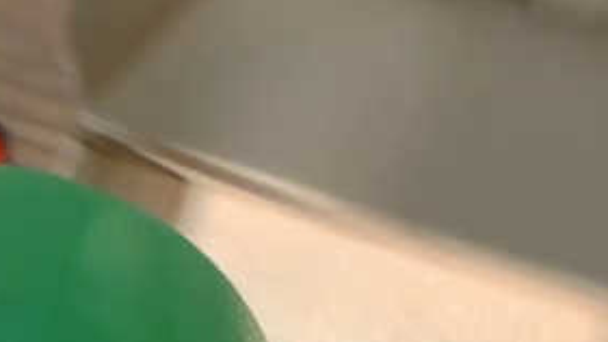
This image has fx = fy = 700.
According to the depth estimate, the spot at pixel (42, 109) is 0.303 m from the camera.
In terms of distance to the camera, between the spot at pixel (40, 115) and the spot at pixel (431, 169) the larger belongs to the spot at pixel (40, 115).
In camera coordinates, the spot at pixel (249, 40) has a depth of 0.231 m.
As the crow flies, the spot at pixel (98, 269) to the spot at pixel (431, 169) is 0.138 m.
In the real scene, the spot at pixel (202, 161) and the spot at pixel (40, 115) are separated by 0.141 m, point to point.
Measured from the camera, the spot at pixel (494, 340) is 0.268 m away.
